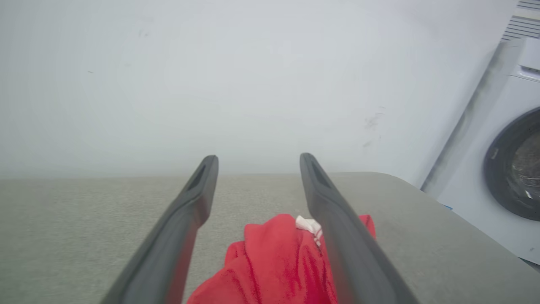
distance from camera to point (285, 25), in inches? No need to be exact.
20 in
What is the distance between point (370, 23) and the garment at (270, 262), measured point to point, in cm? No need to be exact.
69 cm
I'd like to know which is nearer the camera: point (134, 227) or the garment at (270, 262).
the garment at (270, 262)
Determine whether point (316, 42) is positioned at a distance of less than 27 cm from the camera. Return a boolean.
false
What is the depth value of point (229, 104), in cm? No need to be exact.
55 cm
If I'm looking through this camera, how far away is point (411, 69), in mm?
714 mm
